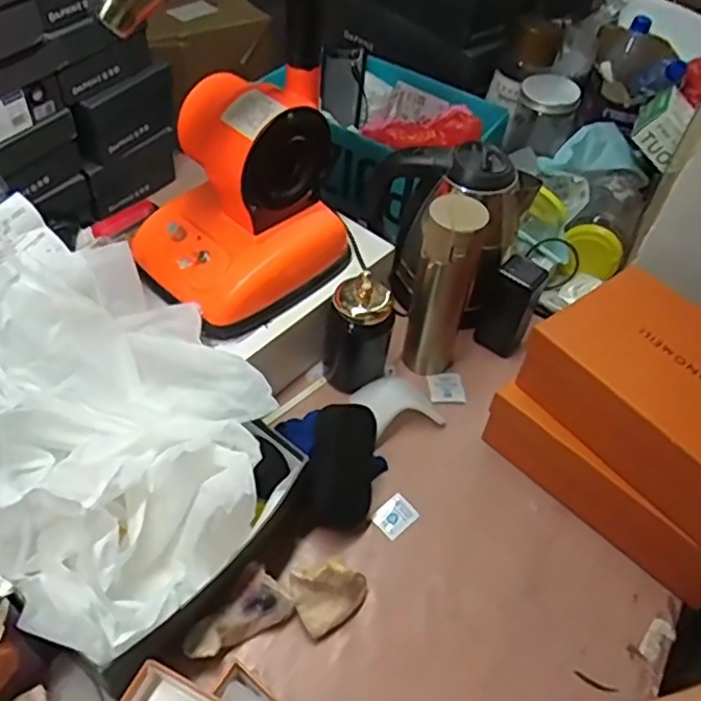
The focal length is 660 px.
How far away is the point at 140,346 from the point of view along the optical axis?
0.667m

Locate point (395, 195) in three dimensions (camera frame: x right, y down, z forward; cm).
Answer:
(6.7, -22.8, 97.6)

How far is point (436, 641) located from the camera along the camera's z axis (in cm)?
64.4

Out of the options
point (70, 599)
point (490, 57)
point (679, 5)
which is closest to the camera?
point (70, 599)

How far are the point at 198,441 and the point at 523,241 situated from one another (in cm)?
55.2

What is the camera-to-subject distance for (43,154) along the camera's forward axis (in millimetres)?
835

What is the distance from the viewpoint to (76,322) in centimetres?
63.6

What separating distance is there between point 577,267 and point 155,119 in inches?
25.33

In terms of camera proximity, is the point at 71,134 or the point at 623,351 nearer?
the point at 623,351

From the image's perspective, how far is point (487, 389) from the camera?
91.0 cm

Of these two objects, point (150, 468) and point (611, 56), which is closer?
point (150, 468)

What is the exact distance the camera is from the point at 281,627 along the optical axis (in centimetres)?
64.3

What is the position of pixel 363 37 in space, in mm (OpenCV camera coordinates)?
(23, -560, 1186)

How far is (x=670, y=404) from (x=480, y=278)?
29.1 cm

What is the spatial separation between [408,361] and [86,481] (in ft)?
1.451

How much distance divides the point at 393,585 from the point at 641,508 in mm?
258

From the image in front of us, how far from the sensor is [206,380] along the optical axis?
2.209 ft

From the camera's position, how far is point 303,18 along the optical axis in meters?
0.618

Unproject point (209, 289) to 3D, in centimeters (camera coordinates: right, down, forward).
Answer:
(-15.1, -6.5, 70.6)

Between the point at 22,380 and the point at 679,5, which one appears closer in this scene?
the point at 22,380

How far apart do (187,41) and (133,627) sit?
1.278 meters

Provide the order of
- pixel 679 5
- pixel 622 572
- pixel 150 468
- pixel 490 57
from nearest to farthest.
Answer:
pixel 150 468
pixel 622 572
pixel 490 57
pixel 679 5

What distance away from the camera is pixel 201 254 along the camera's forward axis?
0.708m
